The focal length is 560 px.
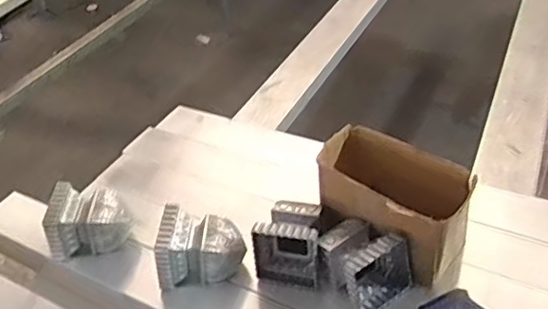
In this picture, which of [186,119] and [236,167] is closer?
[236,167]

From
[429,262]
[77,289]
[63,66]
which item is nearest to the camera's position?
[429,262]

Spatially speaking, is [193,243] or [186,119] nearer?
[193,243]

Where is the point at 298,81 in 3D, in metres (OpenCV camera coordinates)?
(0.074, -0.223, 1.732)

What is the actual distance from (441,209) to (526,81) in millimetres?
862

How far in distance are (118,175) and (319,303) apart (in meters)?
0.528

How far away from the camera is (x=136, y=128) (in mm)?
2854

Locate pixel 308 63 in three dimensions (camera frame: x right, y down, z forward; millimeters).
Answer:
(110, -290, 1784)

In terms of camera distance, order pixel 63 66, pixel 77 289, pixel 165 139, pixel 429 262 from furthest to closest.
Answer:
pixel 63 66, pixel 165 139, pixel 77 289, pixel 429 262

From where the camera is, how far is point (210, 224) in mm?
950

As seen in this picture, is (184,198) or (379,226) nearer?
(379,226)

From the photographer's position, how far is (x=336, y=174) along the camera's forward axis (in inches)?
35.32

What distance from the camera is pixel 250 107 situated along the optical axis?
1678 mm

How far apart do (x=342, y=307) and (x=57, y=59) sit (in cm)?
191.0

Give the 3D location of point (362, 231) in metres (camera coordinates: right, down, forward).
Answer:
(0.140, 0.122, 0.890)

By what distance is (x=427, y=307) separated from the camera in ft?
2.663

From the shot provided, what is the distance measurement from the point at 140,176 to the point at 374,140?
1.643 ft

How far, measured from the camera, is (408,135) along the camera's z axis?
2878 millimetres

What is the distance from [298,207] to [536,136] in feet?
2.639

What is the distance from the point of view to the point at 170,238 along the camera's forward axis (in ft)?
3.027

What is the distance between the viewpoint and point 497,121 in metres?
1.455

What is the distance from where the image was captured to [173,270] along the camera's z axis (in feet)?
3.104
